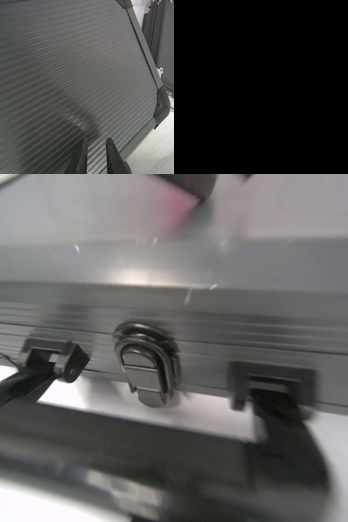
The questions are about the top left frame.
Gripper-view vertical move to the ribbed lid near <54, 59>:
up
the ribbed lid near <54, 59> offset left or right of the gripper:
3.5 cm left
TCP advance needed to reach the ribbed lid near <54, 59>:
3.2 cm
